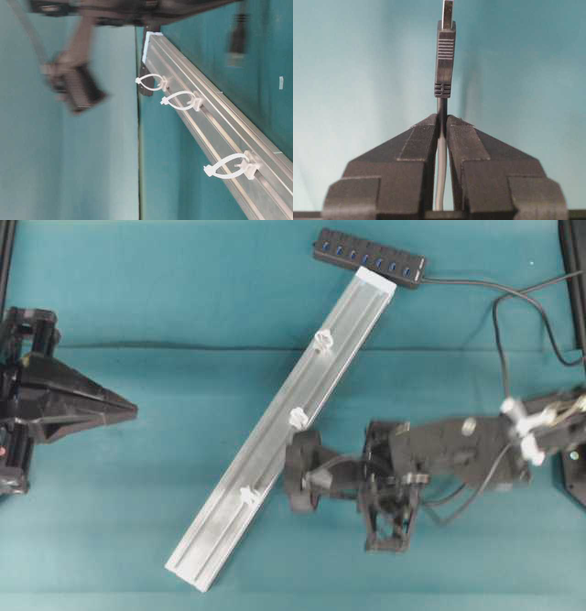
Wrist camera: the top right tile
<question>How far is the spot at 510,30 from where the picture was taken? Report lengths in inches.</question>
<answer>approximately 6.8 inches</answer>
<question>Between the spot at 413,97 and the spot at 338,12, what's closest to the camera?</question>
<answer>the spot at 338,12</answer>
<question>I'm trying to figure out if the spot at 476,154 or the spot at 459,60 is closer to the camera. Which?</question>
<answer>the spot at 476,154</answer>
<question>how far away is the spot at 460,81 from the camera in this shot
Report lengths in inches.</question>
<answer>approximately 7.5 inches</answer>
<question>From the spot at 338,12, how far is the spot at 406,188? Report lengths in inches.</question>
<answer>approximately 5.2 inches</answer>
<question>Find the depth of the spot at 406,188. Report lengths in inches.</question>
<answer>approximately 2.8 inches</answer>
